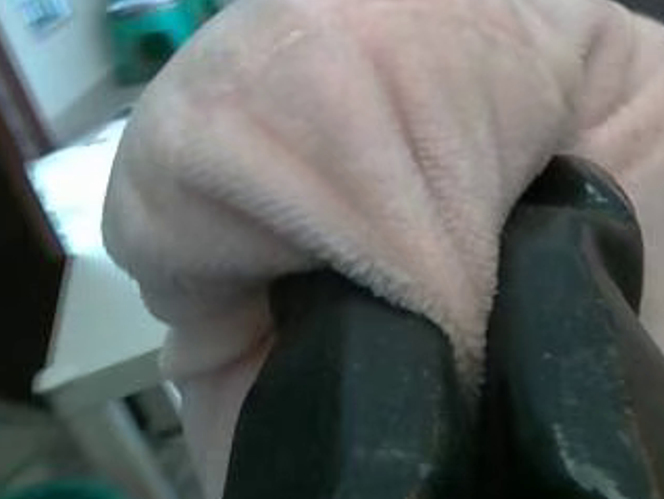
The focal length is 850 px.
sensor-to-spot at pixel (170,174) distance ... 0.080 m
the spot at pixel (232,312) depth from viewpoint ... 0.089 m
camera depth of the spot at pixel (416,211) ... 0.068 m
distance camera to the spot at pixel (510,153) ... 0.076 m
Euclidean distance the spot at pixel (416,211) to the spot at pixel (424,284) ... 0.006 m
